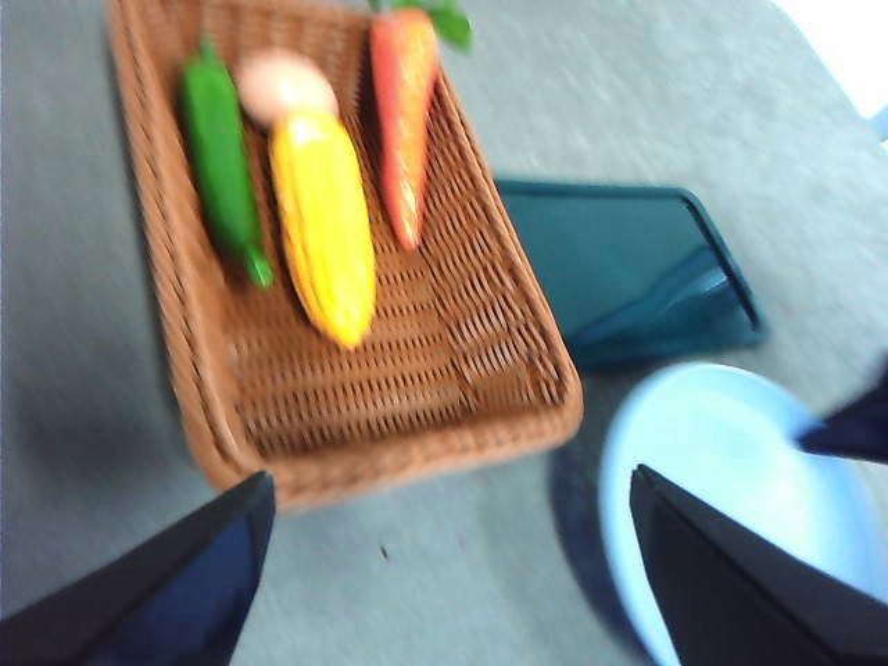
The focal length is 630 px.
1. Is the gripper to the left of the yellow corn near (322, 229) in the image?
No.
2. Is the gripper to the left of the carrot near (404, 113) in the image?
No.
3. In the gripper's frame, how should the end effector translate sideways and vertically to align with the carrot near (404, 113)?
3.2 cm to the left / 6.2 cm up.
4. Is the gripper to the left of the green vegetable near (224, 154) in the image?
No.
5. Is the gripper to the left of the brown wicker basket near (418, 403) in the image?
No.
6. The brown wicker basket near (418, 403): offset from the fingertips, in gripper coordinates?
2.1 cm to the left / 8.8 cm down / 21.1 cm forward.
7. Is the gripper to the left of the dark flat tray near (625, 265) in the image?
Yes.
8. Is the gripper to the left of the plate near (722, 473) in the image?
Yes.
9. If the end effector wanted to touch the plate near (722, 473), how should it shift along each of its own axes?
18.6 cm to the right / 17.6 cm down / 27.6 cm forward.
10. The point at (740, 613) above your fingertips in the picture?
No.
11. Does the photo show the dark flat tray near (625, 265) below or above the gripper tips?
Above.
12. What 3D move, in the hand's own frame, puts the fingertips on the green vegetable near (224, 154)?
12.3 cm to the left / 4.3 cm up / 24.3 cm forward.
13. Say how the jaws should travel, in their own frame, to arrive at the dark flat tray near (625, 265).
13.6 cm to the right / 5.6 cm down / 39.1 cm forward.
